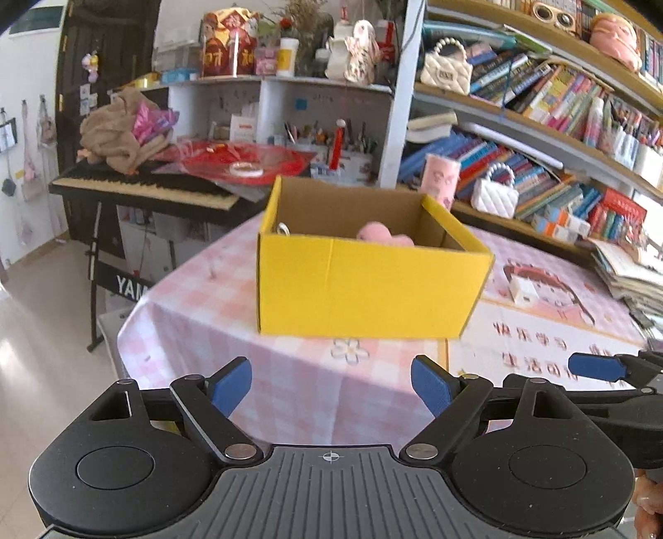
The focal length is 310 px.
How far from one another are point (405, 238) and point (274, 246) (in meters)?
0.193

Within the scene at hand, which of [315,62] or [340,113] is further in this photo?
[340,113]

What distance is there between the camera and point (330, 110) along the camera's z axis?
958 mm

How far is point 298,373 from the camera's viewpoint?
0.310 meters

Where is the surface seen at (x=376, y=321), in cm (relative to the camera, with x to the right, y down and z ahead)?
(4.6, 3.6, 32.4)

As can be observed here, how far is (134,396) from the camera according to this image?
0.074 metres

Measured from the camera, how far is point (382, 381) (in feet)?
0.952

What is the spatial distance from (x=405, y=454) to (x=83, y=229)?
2497 millimetres

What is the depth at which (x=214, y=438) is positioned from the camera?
0.208 ft

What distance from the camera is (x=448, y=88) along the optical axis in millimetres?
598

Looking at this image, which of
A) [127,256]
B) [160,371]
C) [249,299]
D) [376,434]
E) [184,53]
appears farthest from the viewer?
[127,256]

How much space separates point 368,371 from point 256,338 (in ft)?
0.396

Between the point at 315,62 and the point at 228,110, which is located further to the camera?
the point at 228,110

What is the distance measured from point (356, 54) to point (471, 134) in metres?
0.370

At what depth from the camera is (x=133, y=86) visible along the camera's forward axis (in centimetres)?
86.6

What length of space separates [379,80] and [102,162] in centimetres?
91.0

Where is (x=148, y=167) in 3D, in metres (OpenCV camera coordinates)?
(-0.527, -0.339, 0.722)

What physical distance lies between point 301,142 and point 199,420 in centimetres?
98.5

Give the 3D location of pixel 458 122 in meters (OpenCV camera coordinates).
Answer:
(0.346, -0.454, 0.719)

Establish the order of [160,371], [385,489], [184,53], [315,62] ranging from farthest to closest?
1. [184,53]
2. [315,62]
3. [160,371]
4. [385,489]

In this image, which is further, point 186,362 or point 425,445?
point 186,362

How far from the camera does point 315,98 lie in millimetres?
956

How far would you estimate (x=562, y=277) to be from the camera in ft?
1.909
